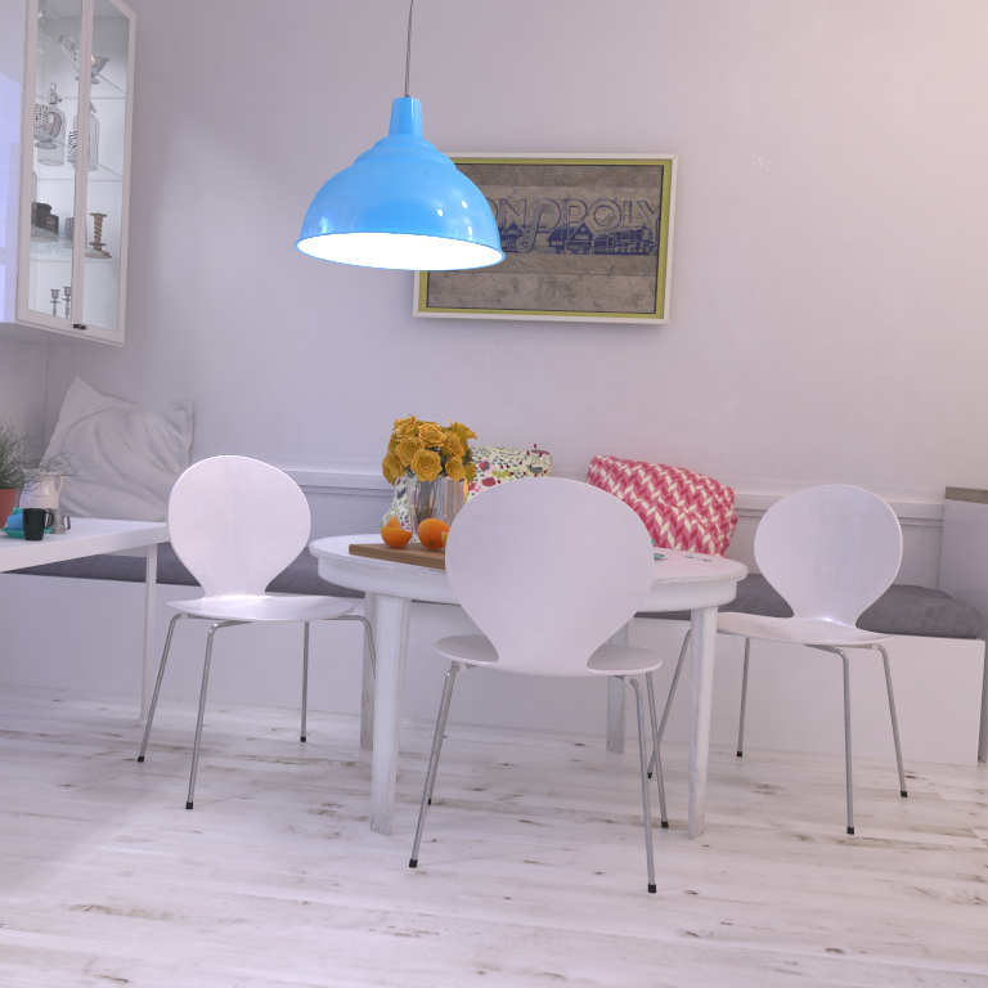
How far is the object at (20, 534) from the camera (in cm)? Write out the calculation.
Endpoints: (0, 531), (51, 534)
Actual size ≈ 12.9 cm
Size in the image = √((51 − 0)² + (534 − 531)²) = 51 px
Focal length ≈ 1140 px
Depth = focal length × actual size ÷ size in the image = 1140 × 12.9 ÷ 51 = 288.4 cm
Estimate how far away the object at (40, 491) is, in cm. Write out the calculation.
Endpoints: (19, 495), (59, 495)
Actual size ≈ 12.5 cm
Size in the image = 59 − 19 = 40 px
Depth = focal length × actual size ÷ size in the image = 1140 × 12.5 ÷ 40 = 356.2 cm
